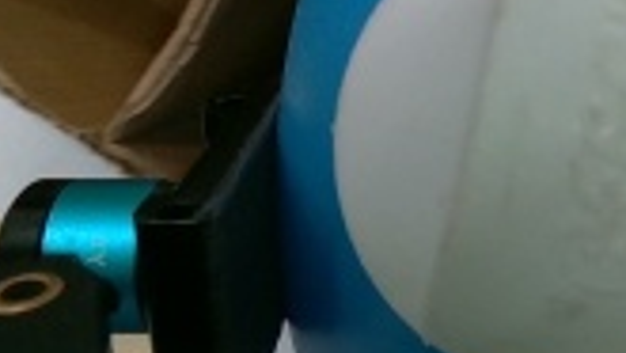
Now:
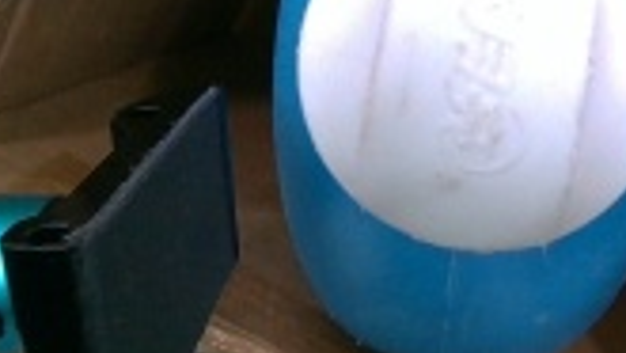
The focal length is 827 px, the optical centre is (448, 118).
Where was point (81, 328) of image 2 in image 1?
on the gripper
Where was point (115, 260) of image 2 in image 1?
on the gripper
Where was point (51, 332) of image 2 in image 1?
on the gripper
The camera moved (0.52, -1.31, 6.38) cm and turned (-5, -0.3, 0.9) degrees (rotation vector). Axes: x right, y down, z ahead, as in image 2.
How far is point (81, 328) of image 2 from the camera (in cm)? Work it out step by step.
In image 1: it moves with the camera, so can't triangulate
Depth by eye ≈ 6.7 cm
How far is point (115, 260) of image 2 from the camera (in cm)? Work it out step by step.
In image 1: it moves with the camera, so can't triangulate
Depth by eye ≈ 7.1 cm
